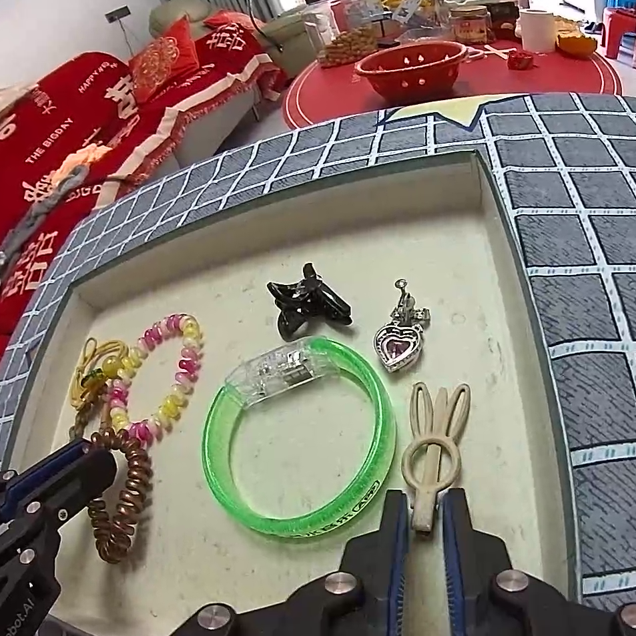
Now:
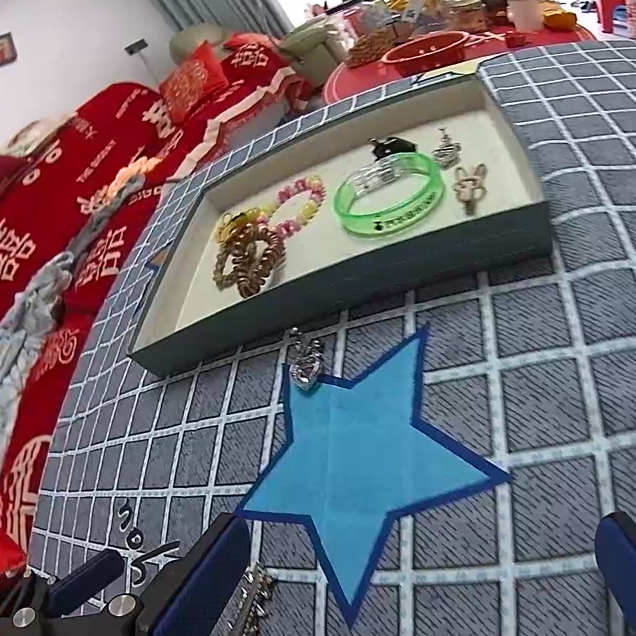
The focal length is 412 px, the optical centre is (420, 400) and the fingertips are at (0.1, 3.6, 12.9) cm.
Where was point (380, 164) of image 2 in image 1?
[284, 351]
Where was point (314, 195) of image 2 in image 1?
[183, 372]
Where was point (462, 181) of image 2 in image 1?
[423, 440]
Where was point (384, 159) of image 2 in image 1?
[291, 340]
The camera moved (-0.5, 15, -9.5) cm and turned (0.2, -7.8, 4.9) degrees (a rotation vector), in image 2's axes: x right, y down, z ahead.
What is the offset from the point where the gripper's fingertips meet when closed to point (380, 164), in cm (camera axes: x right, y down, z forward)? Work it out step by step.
Same point in image 1: (284, 351)
Lens distortion: too large to triangulate
Depth ≈ 25.5 cm
Right of the camera ≈ -2.9 cm
Down from the camera ≈ -16.7 cm
From the fingertips = (right, down, depth) - fingertips = (-2.9, -16.7, 25.5) - (0.1, 3.6, 12.9) = (-3.0, -20.3, 12.6) cm
Is that point where the fingertips would close? no
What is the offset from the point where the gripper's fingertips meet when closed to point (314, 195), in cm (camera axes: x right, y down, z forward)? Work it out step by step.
Same point in image 1: (183, 372)
Lens distortion: too large to triangulate
Depth ≈ 27.9 cm
Right of the camera ≈ -8.1 cm
Down from the camera ≈ -15.6 cm
From the fingertips = (right, down, depth) - fingertips = (-8.1, -15.6, 27.9) - (0.1, 3.6, 12.9) = (-8.2, -19.2, 15.0) cm
Is that point where the fingertips would close? no
